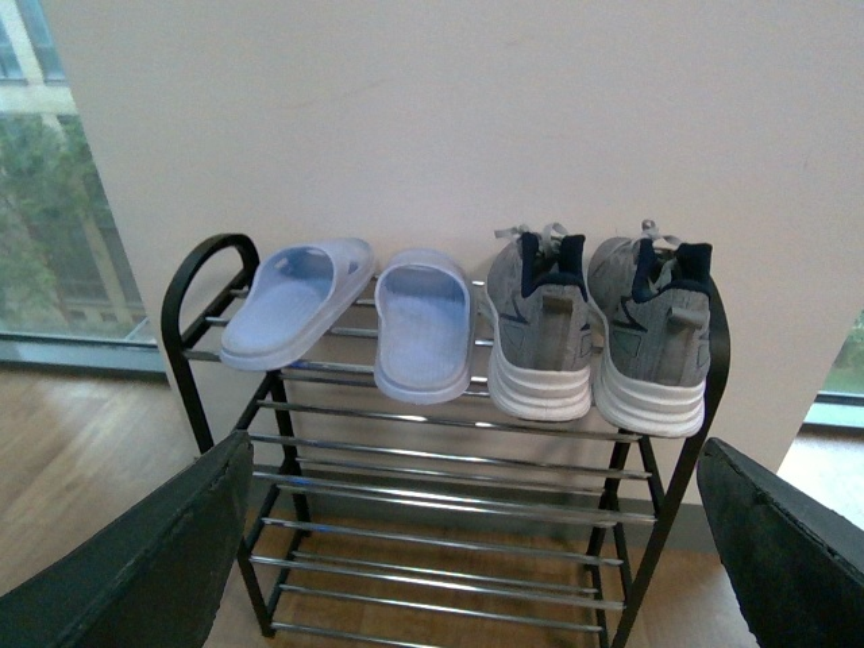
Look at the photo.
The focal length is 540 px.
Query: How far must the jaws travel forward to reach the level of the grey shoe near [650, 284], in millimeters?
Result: About 287 millimeters.
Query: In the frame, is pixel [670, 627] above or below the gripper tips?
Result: Below.
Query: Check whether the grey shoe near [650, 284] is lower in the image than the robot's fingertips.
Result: No.
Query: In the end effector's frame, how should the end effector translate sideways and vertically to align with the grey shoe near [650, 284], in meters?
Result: Right 0.152 meters, then down 0.100 meters.
